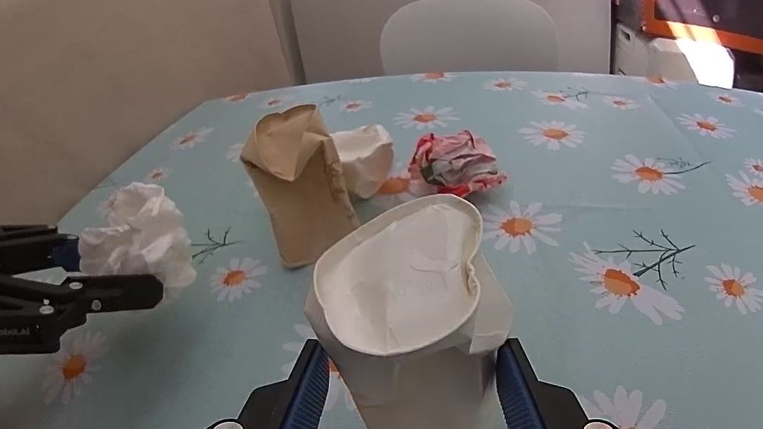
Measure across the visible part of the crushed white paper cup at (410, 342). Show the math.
Real size: about 4.7 cm
Opposite edges: (343, 379), (504, 292)
Apparent size = sqrt((504 - 343)^2 + (379 - 292)^2) = 183 px
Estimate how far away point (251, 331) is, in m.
0.22
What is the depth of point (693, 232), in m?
0.24
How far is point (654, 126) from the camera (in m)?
0.37
